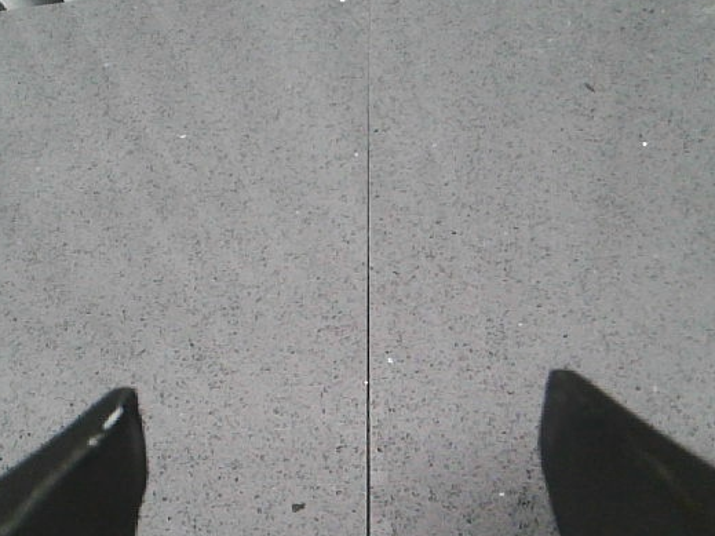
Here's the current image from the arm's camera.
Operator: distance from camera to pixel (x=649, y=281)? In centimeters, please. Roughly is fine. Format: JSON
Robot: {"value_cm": 43}
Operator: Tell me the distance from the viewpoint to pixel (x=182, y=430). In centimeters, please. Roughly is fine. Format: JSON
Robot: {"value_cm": 42}
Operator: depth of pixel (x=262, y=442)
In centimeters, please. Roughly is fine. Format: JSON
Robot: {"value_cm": 41}
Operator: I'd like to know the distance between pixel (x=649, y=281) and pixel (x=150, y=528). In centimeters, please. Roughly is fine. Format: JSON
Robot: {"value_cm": 33}
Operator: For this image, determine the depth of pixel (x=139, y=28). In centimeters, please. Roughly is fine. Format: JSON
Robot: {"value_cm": 63}
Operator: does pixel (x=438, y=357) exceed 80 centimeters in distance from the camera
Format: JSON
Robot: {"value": false}
